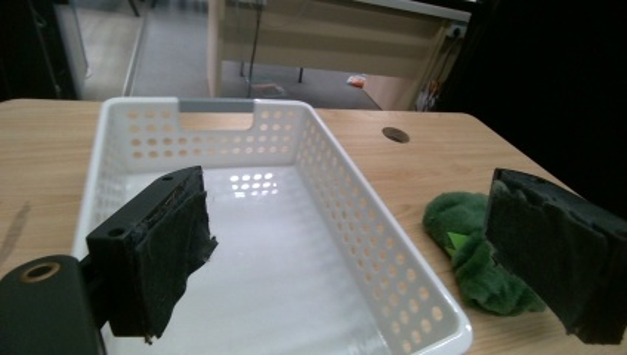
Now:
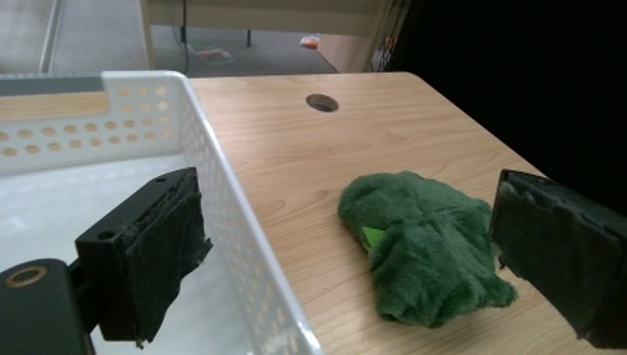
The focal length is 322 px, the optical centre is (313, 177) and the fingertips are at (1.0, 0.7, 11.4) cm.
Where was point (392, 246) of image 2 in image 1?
[476, 247]
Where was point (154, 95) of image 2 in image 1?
[285, 118]
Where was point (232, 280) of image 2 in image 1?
[356, 274]
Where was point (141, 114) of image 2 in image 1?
[271, 132]
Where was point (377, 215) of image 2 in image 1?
[461, 223]
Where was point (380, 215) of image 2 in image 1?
[464, 223]
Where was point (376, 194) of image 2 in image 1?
[458, 207]
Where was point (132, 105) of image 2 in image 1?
[268, 125]
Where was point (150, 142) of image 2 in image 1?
[269, 155]
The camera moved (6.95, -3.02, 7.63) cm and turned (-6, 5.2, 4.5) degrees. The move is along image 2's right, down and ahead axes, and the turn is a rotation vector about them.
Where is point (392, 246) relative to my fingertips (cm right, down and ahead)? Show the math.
In image 1: (476, 247)
Lens distortion: small
Without the rotation = (476, 247) rotated by (6, -5.2, -4.5) degrees = (442, 199)
Disparity in x = 442 − 392 = 50 px
Pixels from centre = 442 − 313 = 129 px
Depth = (focal length × move right − pixels from centre × move ahead) ÷ disparity = (322 × 6.95 − 129 × 7.63) ÷ 50 = (2237.9 − 984.27) ÷ 50 = 1253.63 ÷ 50 = 25.1 cm
Right of the camera = (x − centre x) × depth ÷ focal length = (392 − 313) × 25.1 ÷ 322 = 6.2 cm
Down from the camera = (y − centre y) × depth ÷ focal length = (246 − 177) × 25.1 ÷ 322 = 5.4 cm
Offset = (right, down, depth) − fingertips = (6.2, 5.4, 25.1) − (1.0, 0.7, 11.4) = (5.2, 4.7, 13.7) cm
Would closing now pinch that exact spot? no
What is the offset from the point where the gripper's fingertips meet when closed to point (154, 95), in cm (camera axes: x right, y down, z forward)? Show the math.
In image 1: (285, 118)
Lens distortion: small
Without the rotation = (285, 118) rotated by (6, -5.2, -4.5) degrees = (248, 85)
Disparity in x = 248 − 154 = 94 px
Pixels from centre = 248 − 313 = -65 px
Depth = (focal length × move right − pixels from centre × move ahead) ÷ disparity = (322 × 6.95 − (-65) × 7.63) ÷ 94 = (2237.9 − (-495.95)) ÷ 94 = 2733.85 ÷ 94 = 29.1 cm
Right of the camera ≈ -14.5 cm
Down from the camera ≈ -7.5 cm
Offset = (right, down, depth) − fingertips = (-14.5, -7.5, 29.1) − (1.0, 0.7, 11.4) = (-15.5, -8.2, 17.7) cm
Would closing now pinch that exact spot? no
